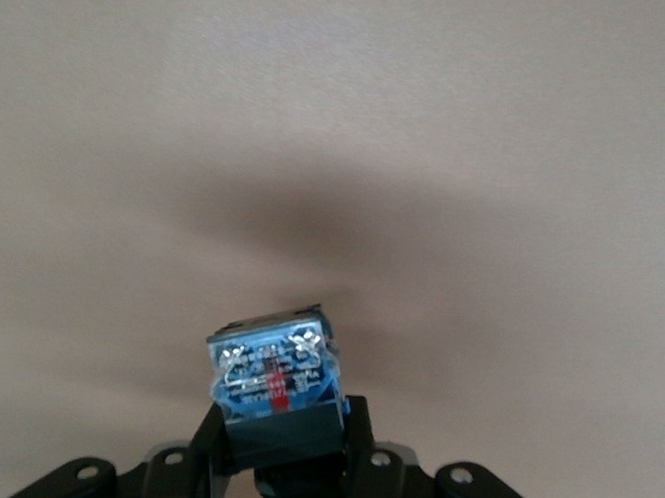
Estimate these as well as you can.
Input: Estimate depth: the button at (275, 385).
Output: Looks like 133 mm.
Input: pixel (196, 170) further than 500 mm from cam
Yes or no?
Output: No.
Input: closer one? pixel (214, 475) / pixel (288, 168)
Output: Pixel (214, 475) is nearer the lens.
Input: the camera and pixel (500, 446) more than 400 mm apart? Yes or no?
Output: No.
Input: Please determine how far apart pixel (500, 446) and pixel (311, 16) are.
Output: ~222 mm
